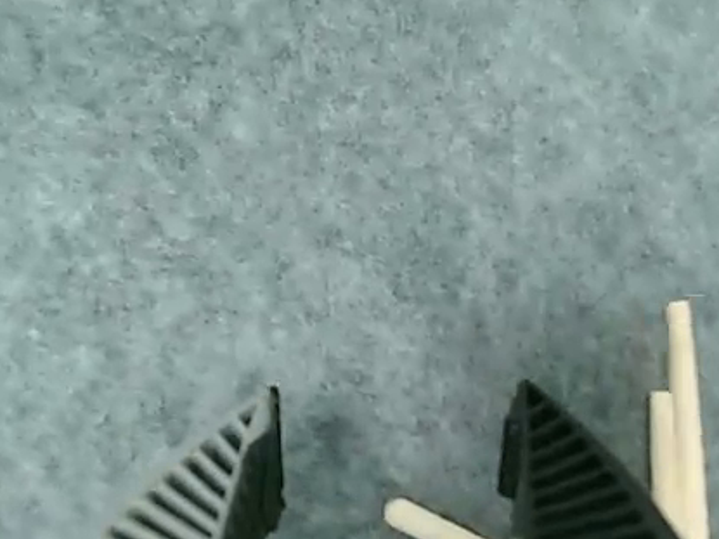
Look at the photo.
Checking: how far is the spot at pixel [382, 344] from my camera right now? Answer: 15.2 centimetres
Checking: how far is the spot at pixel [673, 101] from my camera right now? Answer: 17.6 centimetres
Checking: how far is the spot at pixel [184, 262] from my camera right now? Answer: 14.6 centimetres
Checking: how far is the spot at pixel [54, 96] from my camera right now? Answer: 14.6 centimetres
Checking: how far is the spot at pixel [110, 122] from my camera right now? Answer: 14.8 centimetres
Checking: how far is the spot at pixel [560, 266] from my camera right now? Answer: 16.4 centimetres
